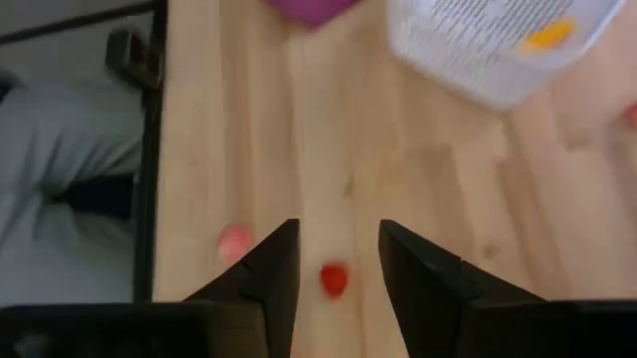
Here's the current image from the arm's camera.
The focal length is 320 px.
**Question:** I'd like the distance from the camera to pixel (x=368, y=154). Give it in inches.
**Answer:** Roughly 11.1 in.

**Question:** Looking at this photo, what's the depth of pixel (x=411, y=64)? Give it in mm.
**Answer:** Roughly 296 mm.

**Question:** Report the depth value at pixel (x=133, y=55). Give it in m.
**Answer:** Roughly 0.309 m.

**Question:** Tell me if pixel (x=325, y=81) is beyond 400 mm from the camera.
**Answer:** No.

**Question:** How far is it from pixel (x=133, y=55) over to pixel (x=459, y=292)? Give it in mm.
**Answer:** Roughly 349 mm.

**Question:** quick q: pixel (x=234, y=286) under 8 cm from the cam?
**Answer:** Yes.

